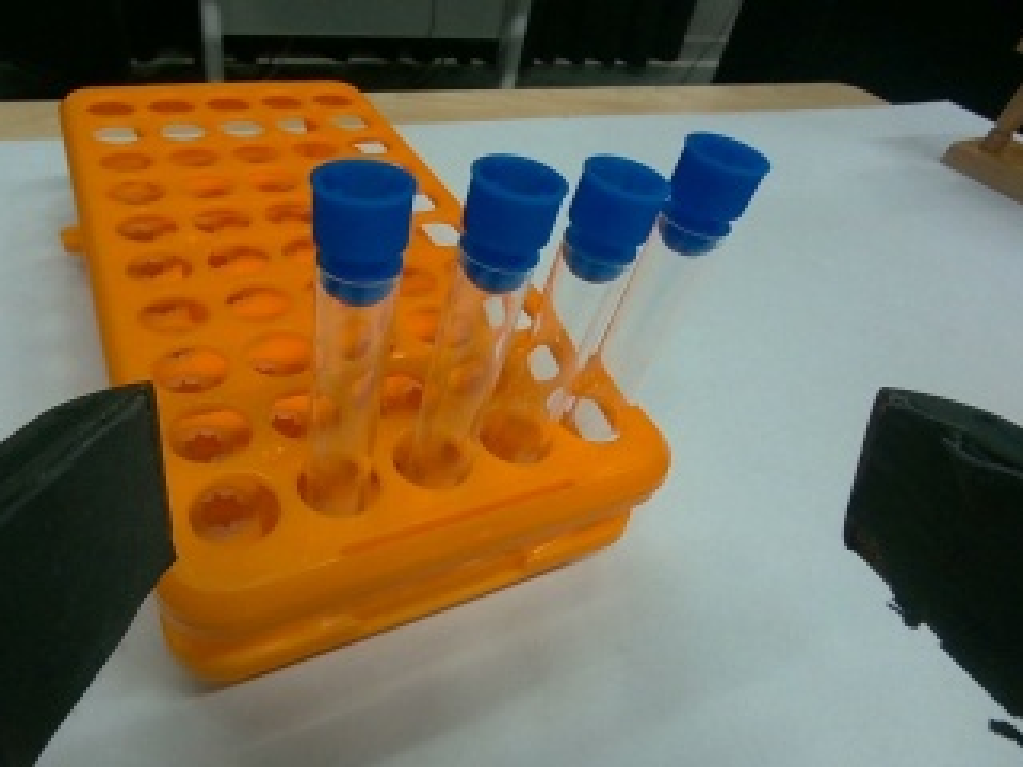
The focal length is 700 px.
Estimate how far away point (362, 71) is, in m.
2.080
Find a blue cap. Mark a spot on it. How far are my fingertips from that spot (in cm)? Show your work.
Where the fingertips would meet: at (500, 430), depth ≈ 11.4 cm
Blue cap: at (519, 190), depth ≈ 11.7 cm
Ahead = object depth - fingertip depth = 11.7 - 11.4 = 0.3 cm
Right of the fingertips ≈ 0.4 cm
Down from the fingertips ≈ -4.0 cm
Distance = √(ahead² + right² + down²) = √(0.3² + 0.4² + (-4.0)²) = 4.0 cm
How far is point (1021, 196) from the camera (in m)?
0.456
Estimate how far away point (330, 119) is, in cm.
29.3
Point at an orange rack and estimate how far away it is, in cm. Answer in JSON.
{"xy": [292, 580], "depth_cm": 13.6}
